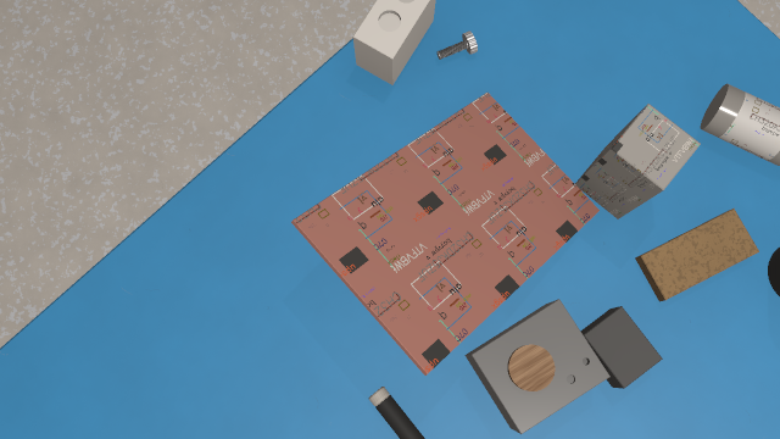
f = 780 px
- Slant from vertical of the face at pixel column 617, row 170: 0 degrees
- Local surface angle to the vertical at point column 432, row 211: 60 degrees
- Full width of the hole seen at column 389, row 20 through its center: 0.7 in
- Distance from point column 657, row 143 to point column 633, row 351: 6.5 in
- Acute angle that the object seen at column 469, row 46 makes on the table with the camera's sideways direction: 23 degrees
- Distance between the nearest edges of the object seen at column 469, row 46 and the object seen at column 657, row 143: 5.4 in
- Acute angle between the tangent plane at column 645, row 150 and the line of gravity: 90 degrees
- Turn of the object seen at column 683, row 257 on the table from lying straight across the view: 26 degrees
